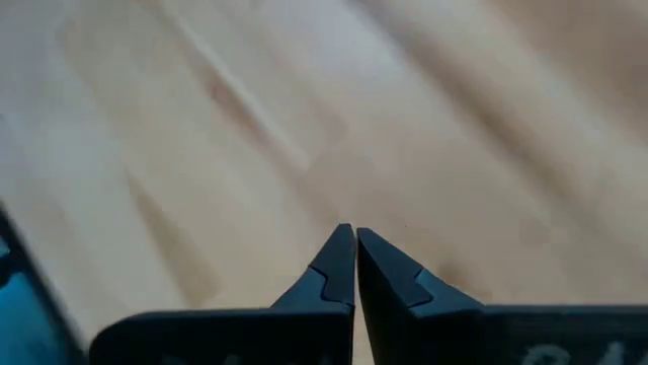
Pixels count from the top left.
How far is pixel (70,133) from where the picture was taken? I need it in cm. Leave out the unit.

25.0

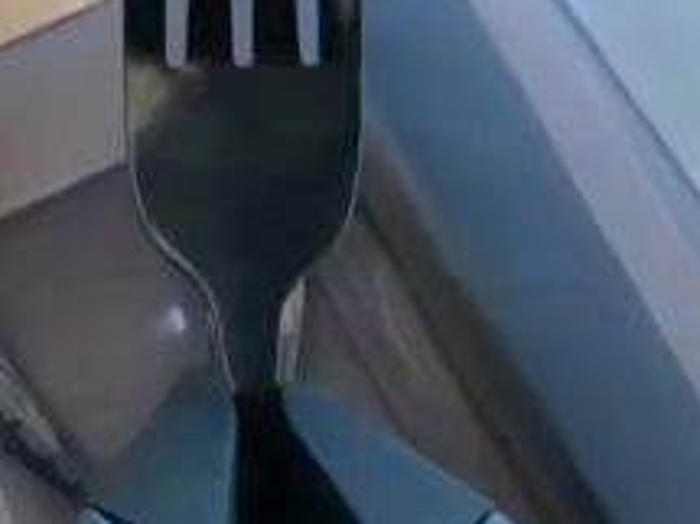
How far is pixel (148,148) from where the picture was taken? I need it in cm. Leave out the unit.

9.9

